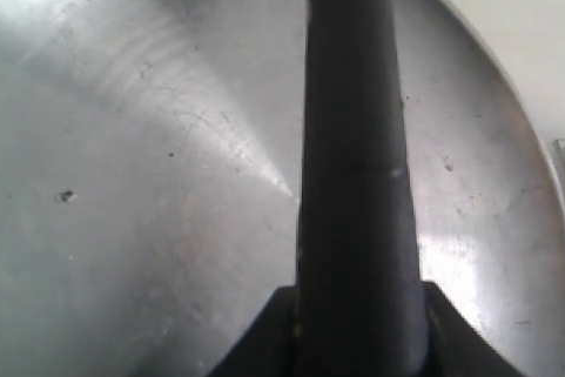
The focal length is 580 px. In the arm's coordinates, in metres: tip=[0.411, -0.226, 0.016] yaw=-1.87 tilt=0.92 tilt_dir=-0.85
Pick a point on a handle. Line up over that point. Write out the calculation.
Handle: at (357, 183)
Where the gripper would land: (274, 339)
Error right in the picture ~ -0.020 m (as if seen from straight overhead; perspective puts the point's pixel right of the landing spot)
Error up in the picture ~ 0.018 m
Picture right, in the arm's axes = (cos(yaw), sin(yaw)) = (cos(-1.87), sin(-1.87)) = (-0.295, -0.956)
Picture up, in the arm's axes = (-sin(yaw), cos(yaw)) = (0.956, -0.295)
Move = error right * picture right + error up * picture up = -0.020 * (-0.295, -0.956) + 0.018 * (0.956, -0.295) = (0.023, 0.014) m
Target = tip + move = (0.411, -0.226) + (0.023, 0.014) = (0.434, -0.212) m
Distance to move = sqrt(0.023**2 + 0.014**2) = 0.027 m
Lined up before the move (within 0.02 m)? 0.027 >= 0.02, so no
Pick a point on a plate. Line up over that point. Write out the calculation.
Plate: at (150, 208)
Where the gripper would land: (274, 339)
Error right in the picture ~ -0.034 m
Error up in the picture ~ 0.029 m
Picture right, in the arm's axes = (cos(yaw), sin(yaw)) = (cos(-1.87), sin(-1.87)) = (-0.295, -0.956)
Picture up, in the arm's axes = (-sin(yaw), cos(yaw)) = (0.956, -0.295)
Move = error right * picture right + error up * picture up = -0.034 * (-0.295, -0.956) + 0.029 * (0.956, -0.295) = (0.038, 0.024) m
Target = tip + move = (0.411, -0.226) + (0.038, 0.024) = (0.449, -0.202) m
Distance to move = sqrt(0.038**2 + 0.024**2) = 0.045 m
Lined up before the move (within 0.02 m)? 0.045 >= 0.02, so no
